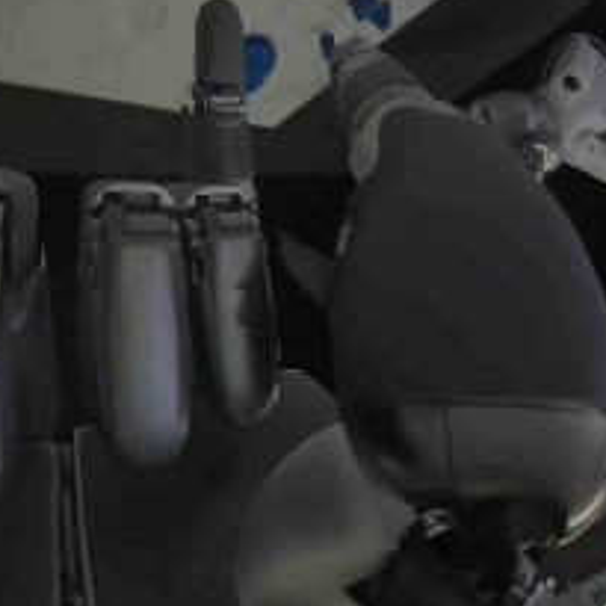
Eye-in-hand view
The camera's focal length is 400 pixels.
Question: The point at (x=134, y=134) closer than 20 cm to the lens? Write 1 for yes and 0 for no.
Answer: 0

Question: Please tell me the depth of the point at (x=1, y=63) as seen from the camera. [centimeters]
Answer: 18.4

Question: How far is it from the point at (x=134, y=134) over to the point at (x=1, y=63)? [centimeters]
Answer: 16.0

